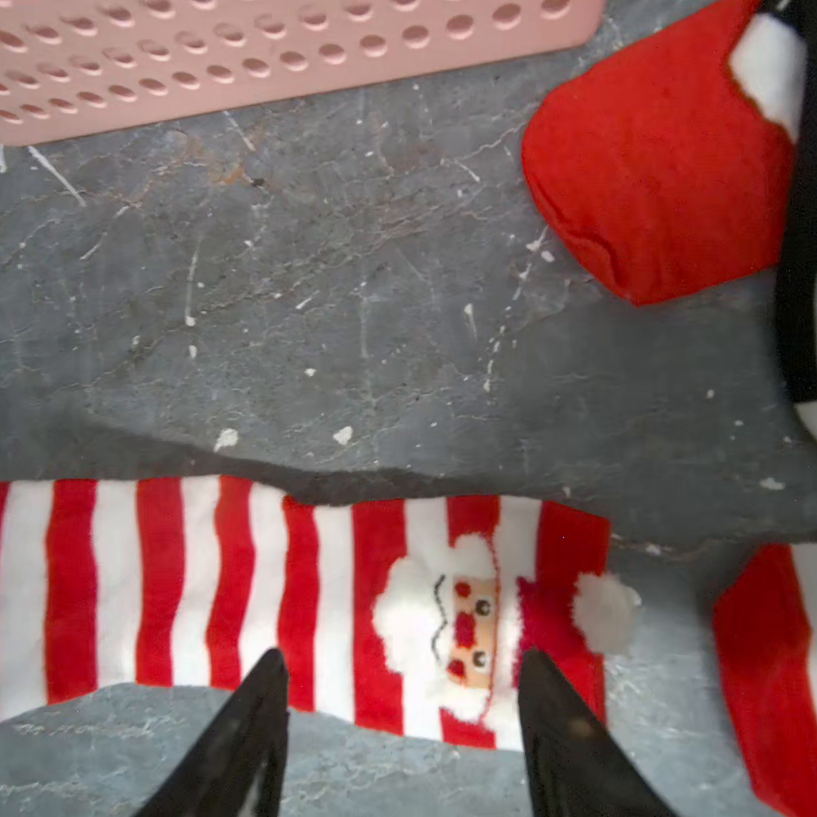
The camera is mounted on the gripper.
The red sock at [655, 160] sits 15.9 cm from the gripper's fingertips.
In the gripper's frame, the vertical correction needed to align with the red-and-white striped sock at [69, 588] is 4.1 cm down.
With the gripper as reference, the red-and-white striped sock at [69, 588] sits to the left.
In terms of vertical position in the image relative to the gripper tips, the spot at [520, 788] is further down.
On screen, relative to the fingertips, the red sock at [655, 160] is higher.
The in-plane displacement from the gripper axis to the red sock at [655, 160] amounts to 7.8 cm right and 8.9 cm up.
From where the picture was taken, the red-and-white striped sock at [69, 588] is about 16.7 cm away.
